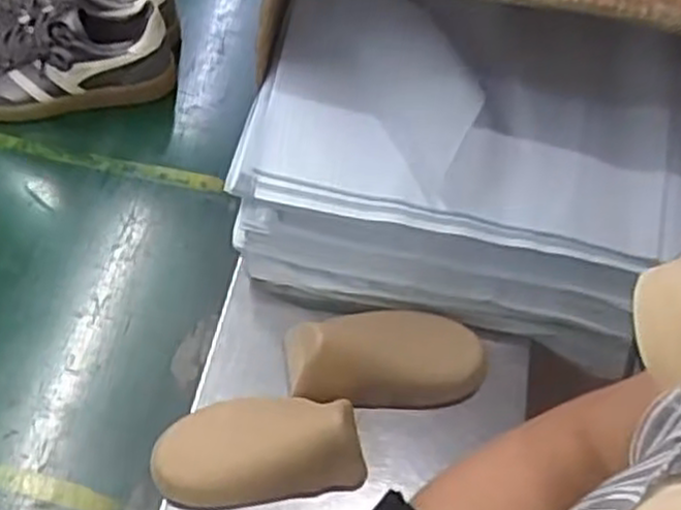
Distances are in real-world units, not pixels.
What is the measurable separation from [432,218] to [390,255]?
51mm

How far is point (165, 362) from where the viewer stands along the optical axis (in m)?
0.698

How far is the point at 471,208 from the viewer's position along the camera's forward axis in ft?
2.130

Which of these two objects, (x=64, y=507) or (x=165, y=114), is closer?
(x=64, y=507)

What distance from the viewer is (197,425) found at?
1.991ft

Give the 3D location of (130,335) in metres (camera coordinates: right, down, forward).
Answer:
(-0.192, 0.073, 0.710)

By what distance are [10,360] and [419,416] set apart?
35.6cm

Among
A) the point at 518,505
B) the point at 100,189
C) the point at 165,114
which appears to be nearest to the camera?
the point at 518,505

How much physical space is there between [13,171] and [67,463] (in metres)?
0.352

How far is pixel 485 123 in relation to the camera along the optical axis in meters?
0.696

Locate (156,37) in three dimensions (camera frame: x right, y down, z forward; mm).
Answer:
(-205, -241, 874)

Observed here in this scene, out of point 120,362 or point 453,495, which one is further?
point 120,362

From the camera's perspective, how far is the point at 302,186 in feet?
2.087

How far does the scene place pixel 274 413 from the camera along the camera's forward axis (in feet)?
2.005

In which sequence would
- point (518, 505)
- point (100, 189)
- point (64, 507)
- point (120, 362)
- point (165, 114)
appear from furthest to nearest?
point (165, 114), point (100, 189), point (120, 362), point (64, 507), point (518, 505)

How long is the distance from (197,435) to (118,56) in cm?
46.6

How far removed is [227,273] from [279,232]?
0.369 ft

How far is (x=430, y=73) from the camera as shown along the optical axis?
27.43 inches

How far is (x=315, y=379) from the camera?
630 millimetres

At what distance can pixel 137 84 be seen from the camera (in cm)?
88.4

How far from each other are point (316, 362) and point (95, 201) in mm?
333

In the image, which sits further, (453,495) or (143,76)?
(143,76)

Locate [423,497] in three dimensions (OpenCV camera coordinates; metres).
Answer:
(0.041, 0.125, 0.423)
